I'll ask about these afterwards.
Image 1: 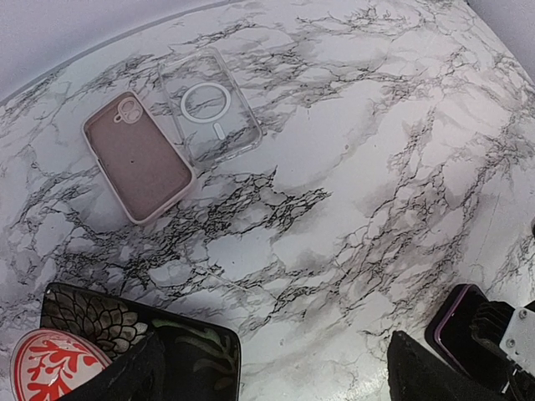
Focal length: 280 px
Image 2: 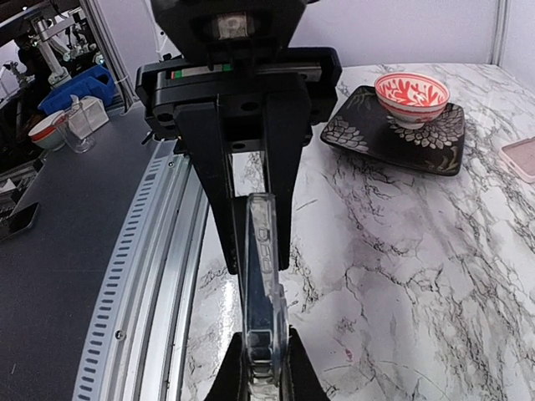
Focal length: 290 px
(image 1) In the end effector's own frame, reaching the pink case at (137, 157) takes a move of 13.8 centimetres left, 2.3 centimetres up and 19.6 centimetres forward.
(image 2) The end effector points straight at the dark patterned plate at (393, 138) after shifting 19.0 centimetres right and 0.0 centimetres up.
